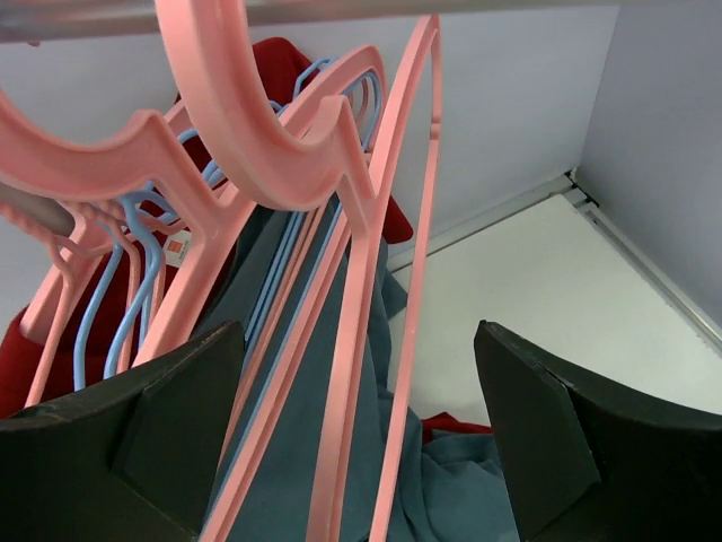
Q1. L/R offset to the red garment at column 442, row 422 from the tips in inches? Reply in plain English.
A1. Roughly 3.3 inches right for the red garment at column 442, row 422.

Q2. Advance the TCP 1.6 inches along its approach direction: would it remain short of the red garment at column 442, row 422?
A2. yes

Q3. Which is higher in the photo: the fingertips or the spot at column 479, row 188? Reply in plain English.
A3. In the photo, the spot at column 479, row 188 appears higher than the fingertips.

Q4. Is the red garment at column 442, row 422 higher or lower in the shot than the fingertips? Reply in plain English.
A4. In the shot, the red garment at column 442, row 422 appears lower than the fingertips.

